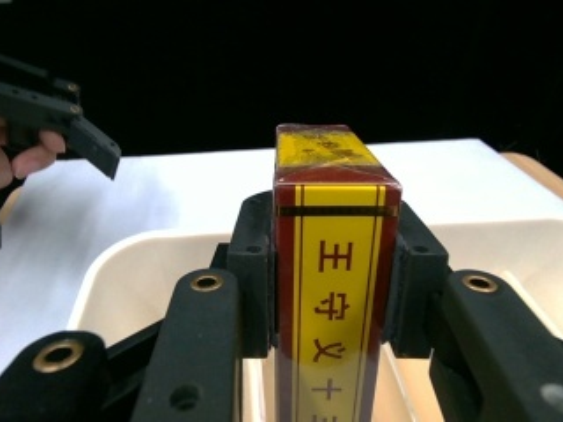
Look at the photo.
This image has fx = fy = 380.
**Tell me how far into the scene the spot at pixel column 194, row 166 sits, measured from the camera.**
14.8in.

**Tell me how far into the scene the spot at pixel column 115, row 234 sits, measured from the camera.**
11.6in.

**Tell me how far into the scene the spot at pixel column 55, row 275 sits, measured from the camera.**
10.3in.

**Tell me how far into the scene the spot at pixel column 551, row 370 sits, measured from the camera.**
1.9in.

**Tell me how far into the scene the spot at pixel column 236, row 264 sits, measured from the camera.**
3.0in.

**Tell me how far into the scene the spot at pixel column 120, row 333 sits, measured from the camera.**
6.2in.

